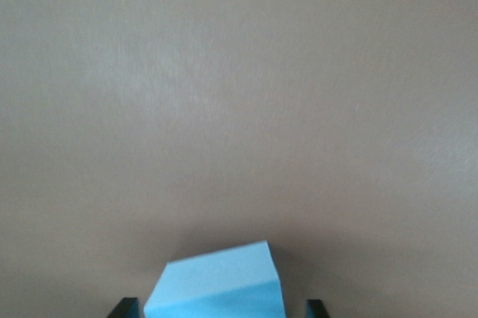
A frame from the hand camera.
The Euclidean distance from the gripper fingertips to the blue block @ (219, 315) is 27mm.
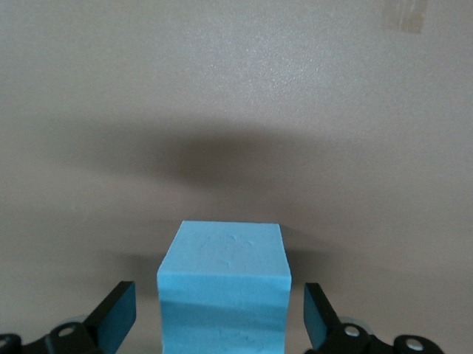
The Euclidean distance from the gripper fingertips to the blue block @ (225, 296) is 37mm.
